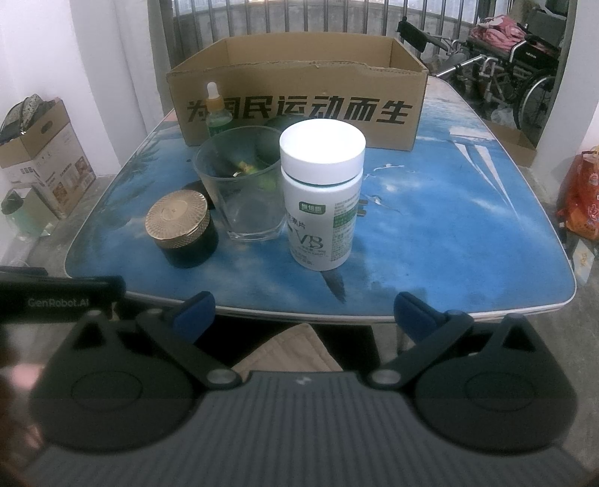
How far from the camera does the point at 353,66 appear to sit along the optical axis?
26.4 centimetres

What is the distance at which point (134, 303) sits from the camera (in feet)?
0.683

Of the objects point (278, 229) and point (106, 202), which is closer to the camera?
point (278, 229)

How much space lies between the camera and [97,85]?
83.9 centimetres

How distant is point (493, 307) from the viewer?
0.209 metres

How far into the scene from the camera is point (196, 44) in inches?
75.98

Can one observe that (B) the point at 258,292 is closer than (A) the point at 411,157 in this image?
Yes

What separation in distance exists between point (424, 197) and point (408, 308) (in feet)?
0.730

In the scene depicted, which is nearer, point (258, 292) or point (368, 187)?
point (258, 292)

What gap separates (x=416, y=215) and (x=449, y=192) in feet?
0.203

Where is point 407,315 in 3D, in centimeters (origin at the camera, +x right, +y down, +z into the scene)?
(4.3, 3.4, 10.9)

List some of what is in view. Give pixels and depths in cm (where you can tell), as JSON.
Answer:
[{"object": "clear glass tumbler", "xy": [241, 184]}, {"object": "blue sea-and-palm printed tabletop", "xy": [430, 232], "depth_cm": 27.1}, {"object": "gold textured lid", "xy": [181, 229], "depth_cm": 20.7}]

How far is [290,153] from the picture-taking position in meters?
0.155

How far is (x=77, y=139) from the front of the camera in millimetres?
1007

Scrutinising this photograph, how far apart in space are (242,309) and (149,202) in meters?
0.198

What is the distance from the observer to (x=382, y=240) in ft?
0.874

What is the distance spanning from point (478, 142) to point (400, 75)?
19.9 cm

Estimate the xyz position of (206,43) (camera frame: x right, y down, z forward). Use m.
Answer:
(-0.858, -1.678, 1.927)
